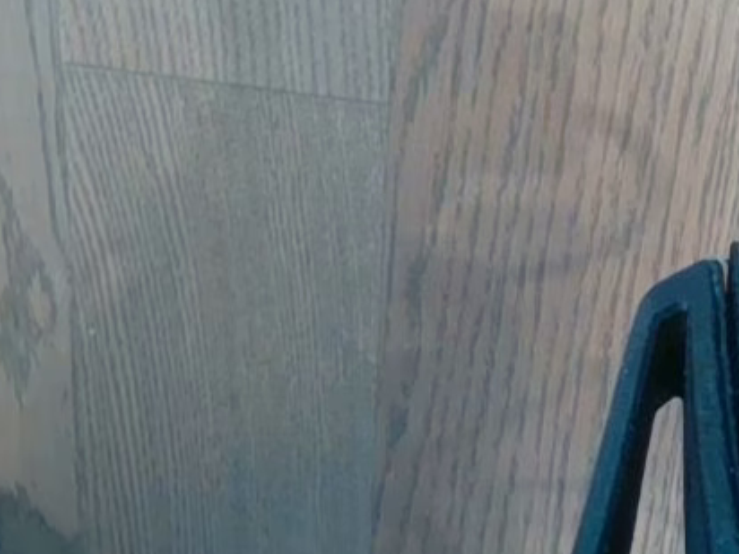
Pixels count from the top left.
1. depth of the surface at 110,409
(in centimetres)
51.4 centimetres, roughly.
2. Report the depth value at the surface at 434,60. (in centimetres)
Roughly 43.2 centimetres.
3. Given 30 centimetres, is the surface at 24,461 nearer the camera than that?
Nope
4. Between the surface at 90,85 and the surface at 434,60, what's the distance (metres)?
Somewhere around 0.131 metres.
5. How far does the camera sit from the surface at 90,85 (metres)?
It's 0.470 metres away.
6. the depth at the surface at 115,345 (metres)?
It's about 0.504 metres away.
